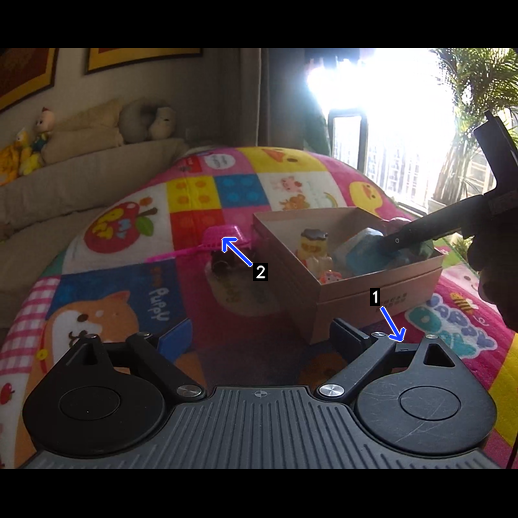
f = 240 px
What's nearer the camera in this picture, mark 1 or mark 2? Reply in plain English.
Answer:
It's mark 1.
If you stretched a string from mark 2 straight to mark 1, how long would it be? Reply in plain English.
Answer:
Somewhere around 26.3 centimetres.
